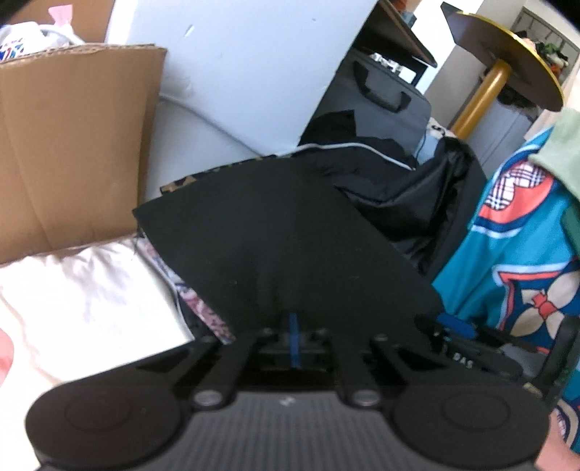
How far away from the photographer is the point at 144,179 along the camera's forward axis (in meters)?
0.23

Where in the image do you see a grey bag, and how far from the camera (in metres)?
(381,98), 0.527 metres

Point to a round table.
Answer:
[508,62]

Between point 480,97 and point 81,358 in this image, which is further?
point 480,97

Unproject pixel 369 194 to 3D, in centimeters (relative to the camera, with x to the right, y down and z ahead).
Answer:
(10.9, -8.3, 34.9)

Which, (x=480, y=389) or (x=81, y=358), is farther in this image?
(x=81, y=358)

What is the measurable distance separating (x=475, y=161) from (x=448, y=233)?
9.8cm

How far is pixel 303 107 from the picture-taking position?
12.00 inches

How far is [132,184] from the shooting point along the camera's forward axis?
0.709ft

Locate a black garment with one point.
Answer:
(283,232)

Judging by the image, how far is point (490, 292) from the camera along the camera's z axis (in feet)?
0.84

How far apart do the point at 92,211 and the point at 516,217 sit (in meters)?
0.47

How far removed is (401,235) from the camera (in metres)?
0.36

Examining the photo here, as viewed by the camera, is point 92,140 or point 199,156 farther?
point 199,156

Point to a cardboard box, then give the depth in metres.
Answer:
[73,145], 0.144 metres

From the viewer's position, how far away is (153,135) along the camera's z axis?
206 millimetres

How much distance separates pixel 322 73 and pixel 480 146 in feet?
9.17

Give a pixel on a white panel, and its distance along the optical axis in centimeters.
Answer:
(254,65), 21.9 centimeters

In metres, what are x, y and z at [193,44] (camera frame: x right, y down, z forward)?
(-0.083, -0.181, 0.165)

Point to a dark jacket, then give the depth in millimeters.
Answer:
(399, 188), 326 millimeters

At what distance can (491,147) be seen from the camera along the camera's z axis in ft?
6.50

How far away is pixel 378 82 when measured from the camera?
509 millimetres

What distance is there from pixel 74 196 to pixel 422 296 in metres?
0.38
